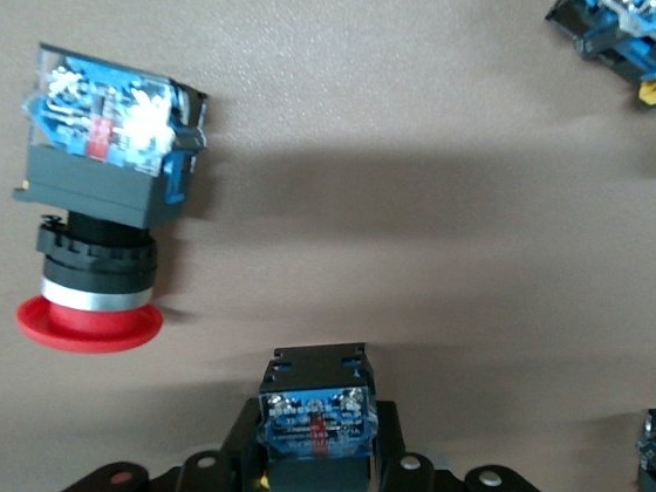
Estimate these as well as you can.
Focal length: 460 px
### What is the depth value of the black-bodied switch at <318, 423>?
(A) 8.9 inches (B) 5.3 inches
(B)

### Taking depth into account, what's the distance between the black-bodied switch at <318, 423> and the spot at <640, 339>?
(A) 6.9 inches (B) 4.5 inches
(B)

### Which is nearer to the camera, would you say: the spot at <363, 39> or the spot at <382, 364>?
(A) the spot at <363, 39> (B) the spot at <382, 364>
(A)

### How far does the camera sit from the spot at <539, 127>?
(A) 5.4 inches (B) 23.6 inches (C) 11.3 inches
(A)

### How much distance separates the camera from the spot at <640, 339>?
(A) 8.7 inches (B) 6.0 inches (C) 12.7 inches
(B)

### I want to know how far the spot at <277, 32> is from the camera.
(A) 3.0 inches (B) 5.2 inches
(B)

